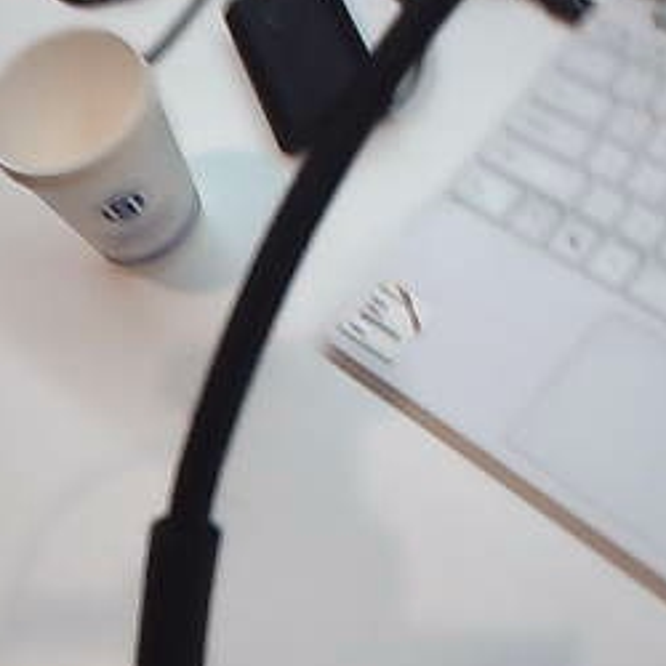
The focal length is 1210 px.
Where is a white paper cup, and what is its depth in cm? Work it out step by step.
Location: (81, 131)
Endpoints: (17, 57), (188, 228)
Span in the image = sqrt((188 - 17)**2 + (228 - 57)**2) = 242 px
True span ~ 10.2 cm
Distance = focal length * true span / span in the image = 1210 * 10.2 / 242 = 51.0 cm
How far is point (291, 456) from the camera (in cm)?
49.5
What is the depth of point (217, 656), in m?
0.468
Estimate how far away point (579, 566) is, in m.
0.442
